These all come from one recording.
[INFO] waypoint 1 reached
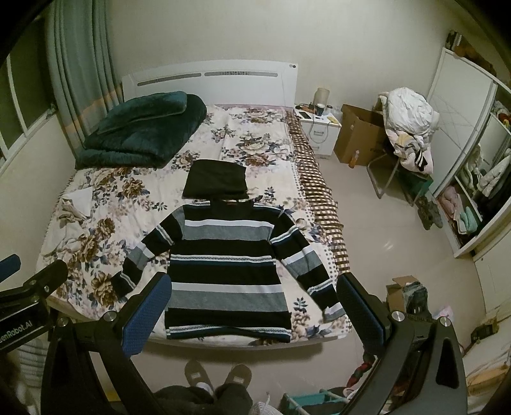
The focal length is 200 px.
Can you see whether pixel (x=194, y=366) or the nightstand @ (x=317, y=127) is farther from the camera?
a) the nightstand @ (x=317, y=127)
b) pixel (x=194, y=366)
a
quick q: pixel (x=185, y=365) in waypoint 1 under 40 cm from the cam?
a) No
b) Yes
a
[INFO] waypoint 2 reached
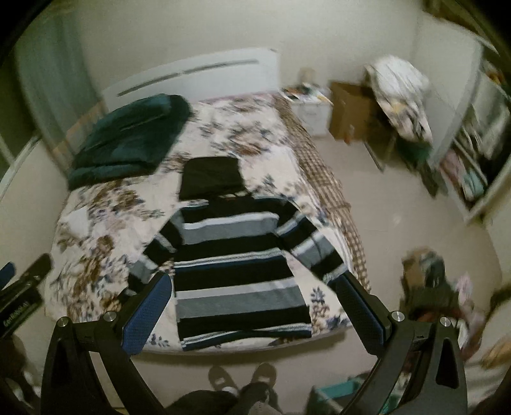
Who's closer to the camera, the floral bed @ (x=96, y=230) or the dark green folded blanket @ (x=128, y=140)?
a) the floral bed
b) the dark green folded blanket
a
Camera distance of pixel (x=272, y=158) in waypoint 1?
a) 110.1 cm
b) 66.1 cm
a
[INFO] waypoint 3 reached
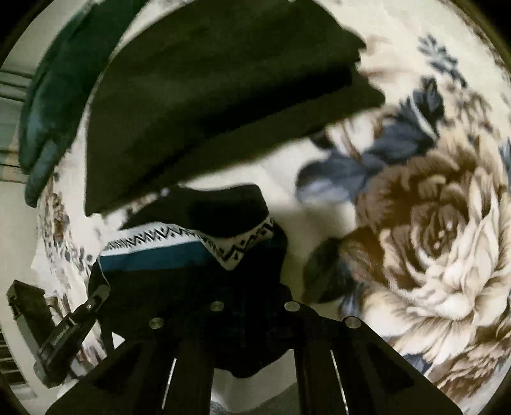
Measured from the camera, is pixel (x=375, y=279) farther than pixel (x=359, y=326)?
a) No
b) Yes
b
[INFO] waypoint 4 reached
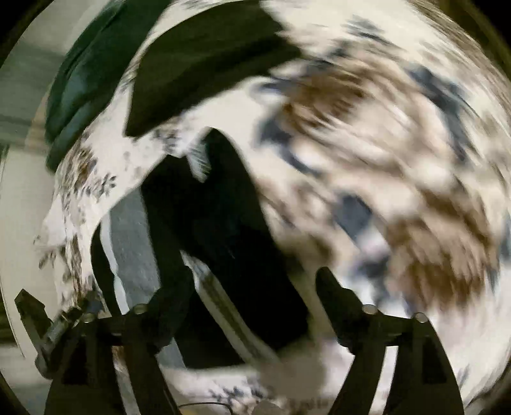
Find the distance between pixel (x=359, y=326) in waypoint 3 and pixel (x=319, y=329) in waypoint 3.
1.9 cm.
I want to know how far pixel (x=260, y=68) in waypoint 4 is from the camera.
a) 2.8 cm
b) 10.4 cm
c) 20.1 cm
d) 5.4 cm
c
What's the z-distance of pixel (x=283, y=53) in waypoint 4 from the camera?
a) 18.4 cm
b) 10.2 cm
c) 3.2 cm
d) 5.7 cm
a
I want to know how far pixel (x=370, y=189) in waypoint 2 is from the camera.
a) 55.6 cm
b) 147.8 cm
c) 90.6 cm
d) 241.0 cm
b
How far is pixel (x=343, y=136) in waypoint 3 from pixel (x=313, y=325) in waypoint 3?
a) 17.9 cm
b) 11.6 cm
b
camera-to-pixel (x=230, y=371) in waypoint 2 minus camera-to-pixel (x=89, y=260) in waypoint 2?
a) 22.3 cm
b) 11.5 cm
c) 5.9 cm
b
